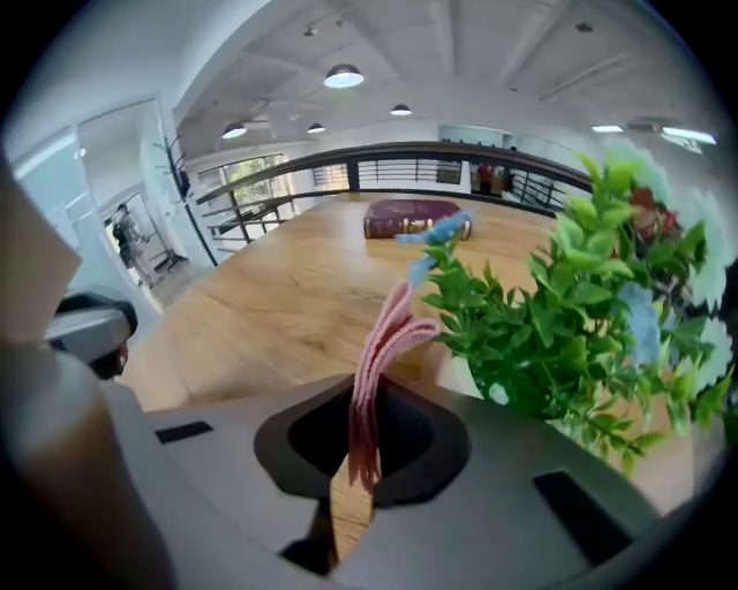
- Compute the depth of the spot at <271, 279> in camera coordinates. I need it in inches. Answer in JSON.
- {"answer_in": 10.9}
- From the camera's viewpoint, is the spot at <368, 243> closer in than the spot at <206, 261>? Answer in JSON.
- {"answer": true}
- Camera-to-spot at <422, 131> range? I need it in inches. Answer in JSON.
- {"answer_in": 153.3}
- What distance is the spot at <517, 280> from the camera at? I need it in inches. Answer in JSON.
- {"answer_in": 9.0}
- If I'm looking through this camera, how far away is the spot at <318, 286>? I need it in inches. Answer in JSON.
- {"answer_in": 9.9}
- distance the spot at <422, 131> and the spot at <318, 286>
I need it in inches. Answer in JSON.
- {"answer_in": 238.4}
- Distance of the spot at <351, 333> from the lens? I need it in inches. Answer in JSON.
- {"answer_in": 7.3}
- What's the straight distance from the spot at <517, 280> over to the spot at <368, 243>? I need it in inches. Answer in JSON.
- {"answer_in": 10.6}
